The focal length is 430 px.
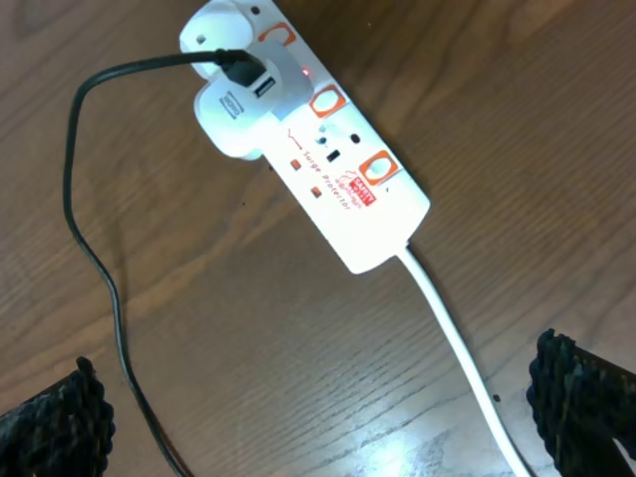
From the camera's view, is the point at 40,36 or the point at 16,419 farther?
the point at 40,36

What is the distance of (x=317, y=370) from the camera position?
302 mm

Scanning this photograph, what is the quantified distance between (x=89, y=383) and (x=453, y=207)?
0.790 feet

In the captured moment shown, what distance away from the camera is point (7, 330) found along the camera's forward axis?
1.162ft

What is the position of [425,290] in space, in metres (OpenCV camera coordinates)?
(0.070, 0.034, 0.280)

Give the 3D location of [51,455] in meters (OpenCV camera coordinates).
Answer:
(-0.050, 0.041, 0.078)

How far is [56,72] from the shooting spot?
0.338m

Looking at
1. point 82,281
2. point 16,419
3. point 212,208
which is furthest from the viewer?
point 82,281

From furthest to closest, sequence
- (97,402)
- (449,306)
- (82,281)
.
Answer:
(82,281)
(449,306)
(97,402)

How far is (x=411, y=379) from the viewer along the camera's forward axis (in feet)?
0.949

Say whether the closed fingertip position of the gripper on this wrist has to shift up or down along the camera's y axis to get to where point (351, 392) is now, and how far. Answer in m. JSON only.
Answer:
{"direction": "down", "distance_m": 0.072}

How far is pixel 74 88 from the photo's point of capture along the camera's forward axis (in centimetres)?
33.5

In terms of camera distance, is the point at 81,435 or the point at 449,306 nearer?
the point at 81,435

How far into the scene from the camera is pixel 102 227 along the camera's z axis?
33.3 centimetres

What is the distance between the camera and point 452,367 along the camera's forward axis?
0.284m

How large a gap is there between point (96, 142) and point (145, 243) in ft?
0.297

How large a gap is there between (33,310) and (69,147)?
139 millimetres

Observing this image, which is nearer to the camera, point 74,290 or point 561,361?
point 561,361

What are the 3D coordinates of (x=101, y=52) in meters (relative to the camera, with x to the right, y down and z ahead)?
(-0.170, -0.146, 0.330)

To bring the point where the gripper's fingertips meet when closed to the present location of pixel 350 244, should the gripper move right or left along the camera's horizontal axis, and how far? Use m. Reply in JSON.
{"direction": "right", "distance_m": 0.024}

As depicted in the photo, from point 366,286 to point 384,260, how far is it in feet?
0.072

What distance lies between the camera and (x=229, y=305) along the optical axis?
31.3 cm

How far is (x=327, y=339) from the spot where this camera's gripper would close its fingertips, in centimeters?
20.8

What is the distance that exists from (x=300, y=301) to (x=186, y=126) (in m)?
0.154

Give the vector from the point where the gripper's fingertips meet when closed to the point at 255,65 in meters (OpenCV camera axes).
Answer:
(-0.032, -0.132, 0.146)

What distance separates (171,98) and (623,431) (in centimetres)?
32.6

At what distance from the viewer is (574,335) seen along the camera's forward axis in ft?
0.883
